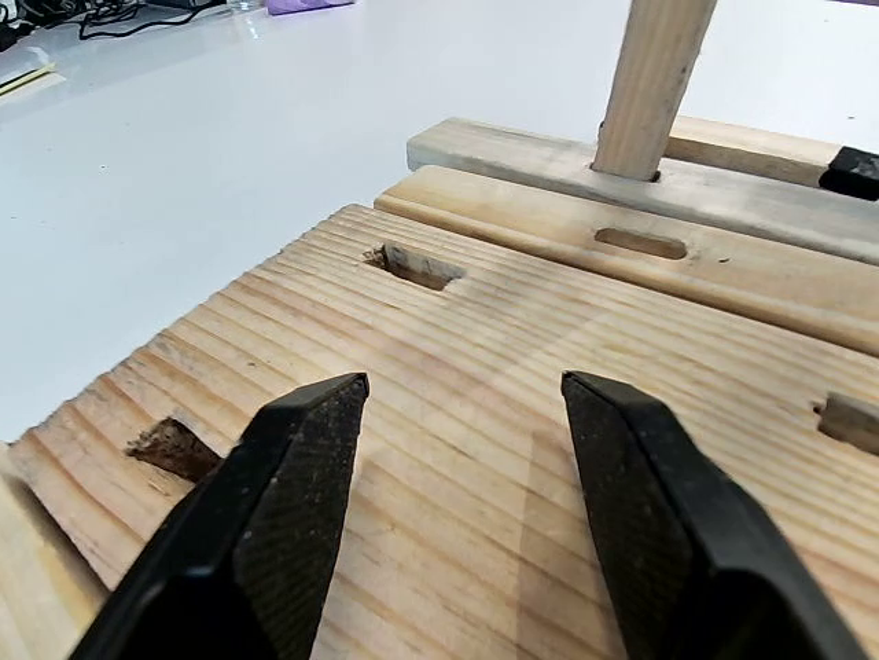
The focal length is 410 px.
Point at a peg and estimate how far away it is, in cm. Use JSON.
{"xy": [658, 83], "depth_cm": 15.4}
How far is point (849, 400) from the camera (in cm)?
10.4
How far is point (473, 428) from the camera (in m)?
0.109
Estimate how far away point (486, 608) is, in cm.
8.2
